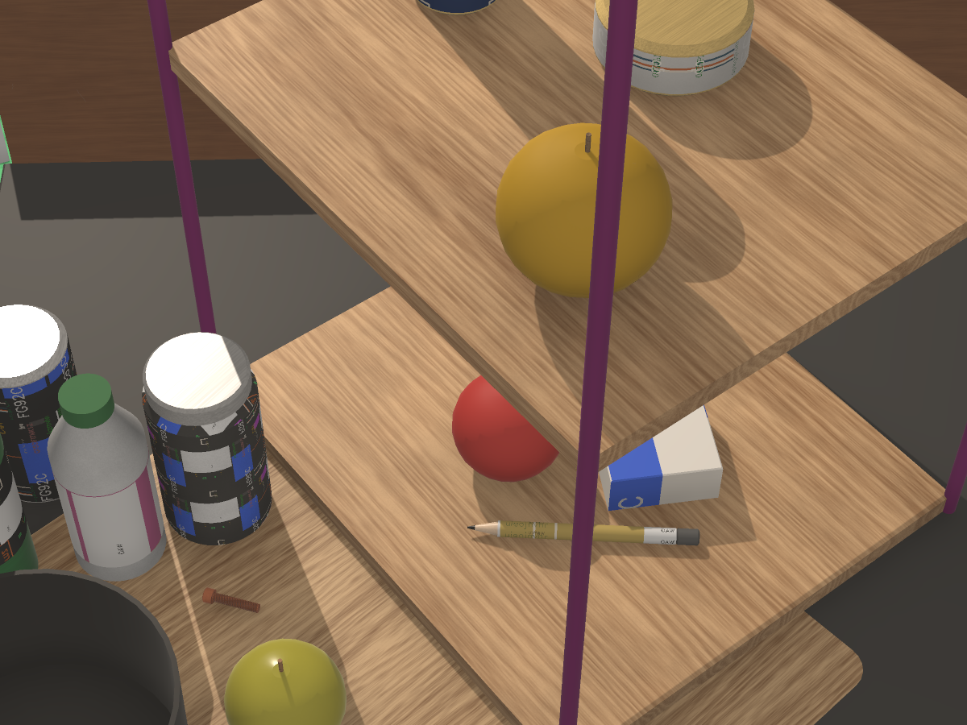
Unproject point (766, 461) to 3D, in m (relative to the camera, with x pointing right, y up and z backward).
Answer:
(0.181, -0.064, -1.219)

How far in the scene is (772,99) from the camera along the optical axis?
40.02 inches

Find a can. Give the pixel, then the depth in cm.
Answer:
(682,43), 99.2 cm

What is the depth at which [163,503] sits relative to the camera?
1183 mm

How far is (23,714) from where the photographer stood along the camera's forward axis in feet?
3.63

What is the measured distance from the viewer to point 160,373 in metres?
1.11

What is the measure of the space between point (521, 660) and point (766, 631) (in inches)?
5.88

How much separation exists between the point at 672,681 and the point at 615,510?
0.13m

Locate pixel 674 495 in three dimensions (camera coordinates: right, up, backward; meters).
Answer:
(0.119, -0.083, -1.190)

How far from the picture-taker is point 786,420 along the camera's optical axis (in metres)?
1.24

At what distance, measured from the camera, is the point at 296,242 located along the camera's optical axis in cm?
136.3

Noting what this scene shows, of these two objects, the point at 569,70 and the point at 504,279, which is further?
the point at 569,70

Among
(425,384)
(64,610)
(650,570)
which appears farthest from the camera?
(425,384)

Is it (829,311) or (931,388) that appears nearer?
(829,311)

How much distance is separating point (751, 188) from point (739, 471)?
0.29 metres

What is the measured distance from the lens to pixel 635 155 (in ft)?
2.90

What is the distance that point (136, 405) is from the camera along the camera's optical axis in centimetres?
126.5

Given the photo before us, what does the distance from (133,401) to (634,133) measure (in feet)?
1.43
